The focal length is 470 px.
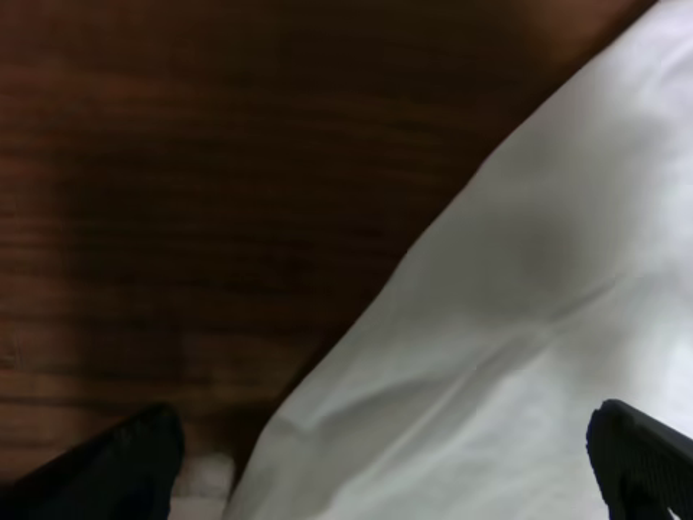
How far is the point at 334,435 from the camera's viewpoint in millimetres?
117

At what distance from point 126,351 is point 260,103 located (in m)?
0.07

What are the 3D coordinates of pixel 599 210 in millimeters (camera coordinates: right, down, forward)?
(67, -13, 118)

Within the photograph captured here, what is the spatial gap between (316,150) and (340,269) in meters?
0.03

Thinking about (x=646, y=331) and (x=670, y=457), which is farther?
(x=646, y=331)

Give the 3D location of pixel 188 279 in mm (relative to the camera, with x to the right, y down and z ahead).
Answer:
(-36, 5, 112)

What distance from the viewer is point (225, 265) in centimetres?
11.2

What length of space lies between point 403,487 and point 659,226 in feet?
0.32

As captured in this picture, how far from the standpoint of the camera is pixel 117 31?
0.350 feet

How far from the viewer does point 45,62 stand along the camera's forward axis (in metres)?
0.11

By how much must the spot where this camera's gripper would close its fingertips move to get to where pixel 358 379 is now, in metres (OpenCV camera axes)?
(-0.004, -0.004, 0.022)

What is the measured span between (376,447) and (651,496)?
0.207 feet

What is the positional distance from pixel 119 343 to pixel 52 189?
3.7 centimetres

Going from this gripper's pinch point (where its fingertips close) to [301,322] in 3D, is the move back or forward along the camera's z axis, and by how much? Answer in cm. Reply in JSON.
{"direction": "forward", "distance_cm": 2.0}

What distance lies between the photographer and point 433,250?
11.6 centimetres

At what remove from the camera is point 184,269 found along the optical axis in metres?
0.11

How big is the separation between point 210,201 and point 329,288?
1.34 inches

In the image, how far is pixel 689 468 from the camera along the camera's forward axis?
0.06 metres

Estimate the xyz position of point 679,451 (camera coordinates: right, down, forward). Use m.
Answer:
(0.050, 0.029, 0.065)

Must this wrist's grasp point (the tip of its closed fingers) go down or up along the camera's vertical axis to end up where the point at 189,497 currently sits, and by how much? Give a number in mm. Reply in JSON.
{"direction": "down", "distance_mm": 23}

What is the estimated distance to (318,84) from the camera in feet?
0.36

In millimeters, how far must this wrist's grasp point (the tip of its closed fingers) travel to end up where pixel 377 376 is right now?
23

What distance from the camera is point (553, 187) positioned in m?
0.12

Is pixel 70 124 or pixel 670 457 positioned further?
pixel 70 124
